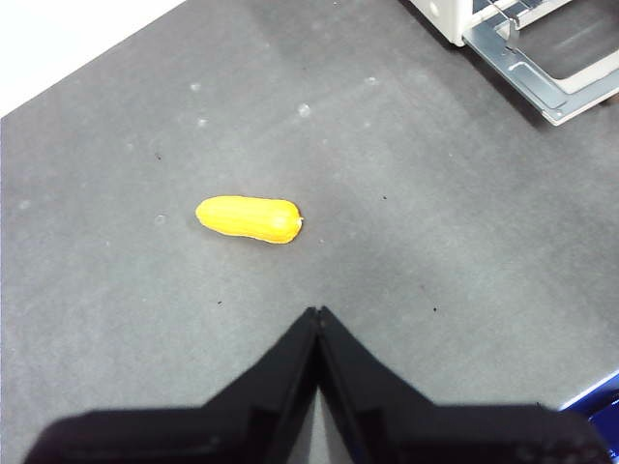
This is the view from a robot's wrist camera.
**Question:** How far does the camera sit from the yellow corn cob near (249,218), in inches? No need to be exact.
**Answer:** It's roughly 19 in from the lens.

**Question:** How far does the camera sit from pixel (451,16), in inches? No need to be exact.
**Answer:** It's roughly 19 in from the lens.

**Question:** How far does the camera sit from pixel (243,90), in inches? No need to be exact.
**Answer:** It's roughly 24 in from the lens.

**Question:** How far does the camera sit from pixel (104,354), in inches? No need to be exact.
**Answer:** It's roughly 20 in from the lens.

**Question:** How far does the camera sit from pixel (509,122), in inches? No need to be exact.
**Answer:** It's roughly 19 in from the lens.

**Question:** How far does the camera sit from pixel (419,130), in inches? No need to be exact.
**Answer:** It's roughly 20 in from the lens.

